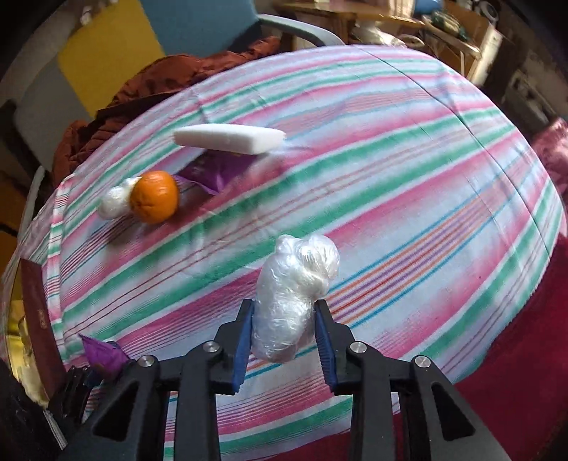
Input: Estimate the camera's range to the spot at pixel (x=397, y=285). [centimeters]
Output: 14.6 cm
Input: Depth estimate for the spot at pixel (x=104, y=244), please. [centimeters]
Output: 19.4 cm
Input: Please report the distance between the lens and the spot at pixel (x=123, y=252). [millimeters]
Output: 187 mm
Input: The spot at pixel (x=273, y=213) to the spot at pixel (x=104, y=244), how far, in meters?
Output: 0.204 m
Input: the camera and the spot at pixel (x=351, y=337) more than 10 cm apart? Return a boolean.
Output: false
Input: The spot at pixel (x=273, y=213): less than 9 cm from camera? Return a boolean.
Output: false
